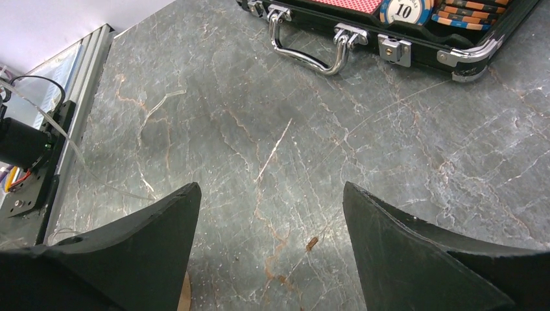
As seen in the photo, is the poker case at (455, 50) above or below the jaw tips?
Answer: Above.
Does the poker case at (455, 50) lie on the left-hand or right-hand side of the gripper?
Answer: Right.
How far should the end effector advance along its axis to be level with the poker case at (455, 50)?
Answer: 8.9 cm.
